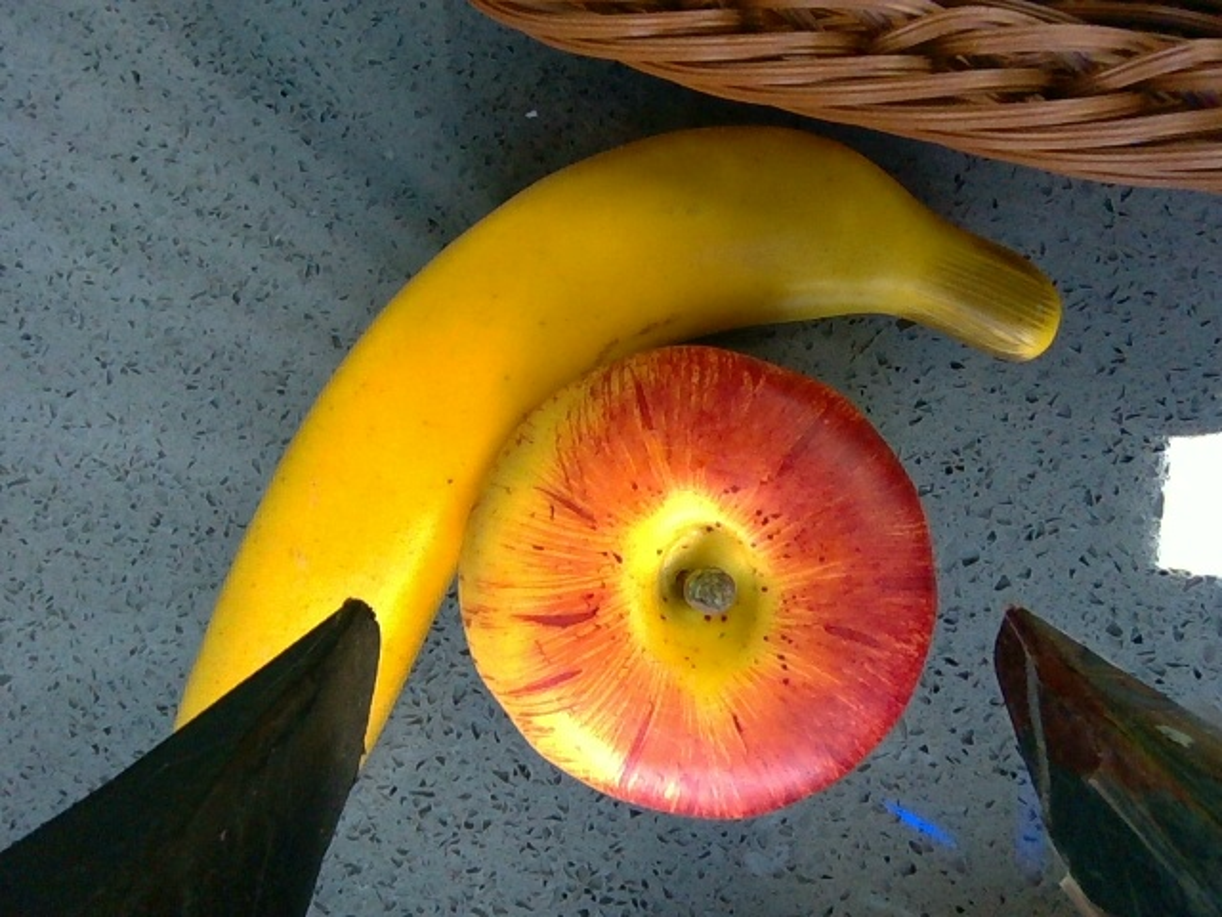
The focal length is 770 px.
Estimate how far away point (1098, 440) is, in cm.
15.2
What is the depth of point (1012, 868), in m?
0.144
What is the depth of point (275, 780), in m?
0.075
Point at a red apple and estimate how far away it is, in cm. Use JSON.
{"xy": [697, 591], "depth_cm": 10.0}
